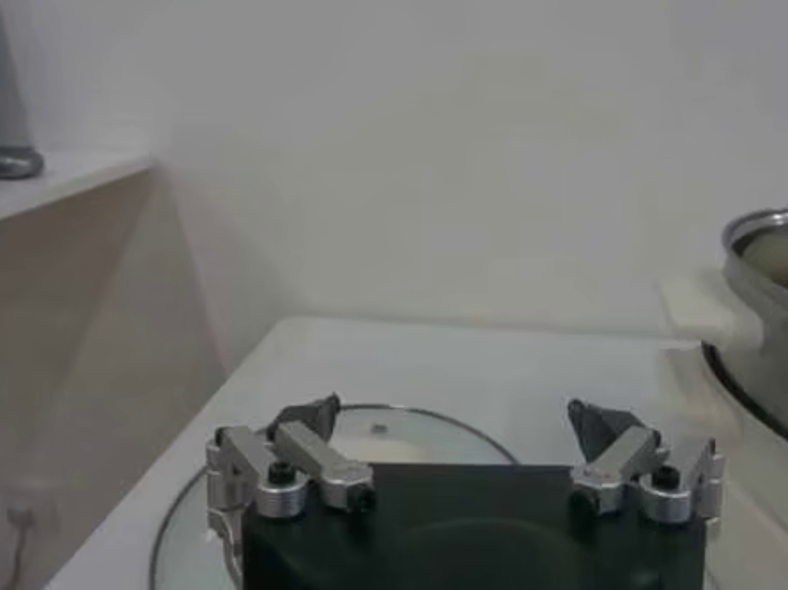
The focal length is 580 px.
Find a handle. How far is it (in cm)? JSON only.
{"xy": [709, 318], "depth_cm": 32.5}
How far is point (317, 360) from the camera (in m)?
0.657
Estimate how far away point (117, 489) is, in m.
0.958
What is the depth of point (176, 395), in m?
0.871
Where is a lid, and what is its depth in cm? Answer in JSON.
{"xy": [394, 434], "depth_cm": 52.4}
